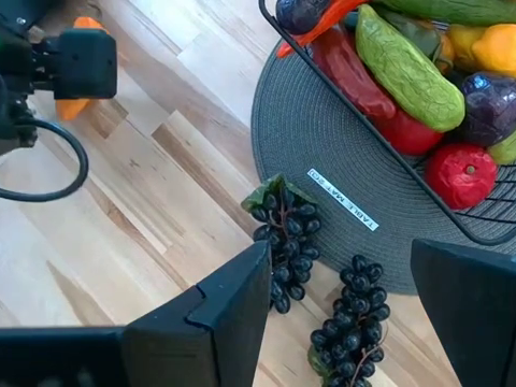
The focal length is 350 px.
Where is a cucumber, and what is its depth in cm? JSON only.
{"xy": [406, 65], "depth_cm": 28.8}
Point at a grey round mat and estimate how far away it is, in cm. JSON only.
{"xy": [315, 140], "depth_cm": 40.3}
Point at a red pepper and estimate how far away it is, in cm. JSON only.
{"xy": [348, 74], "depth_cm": 31.1}
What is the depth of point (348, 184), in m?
0.40
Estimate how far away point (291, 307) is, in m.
0.39
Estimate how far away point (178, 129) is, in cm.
41.7
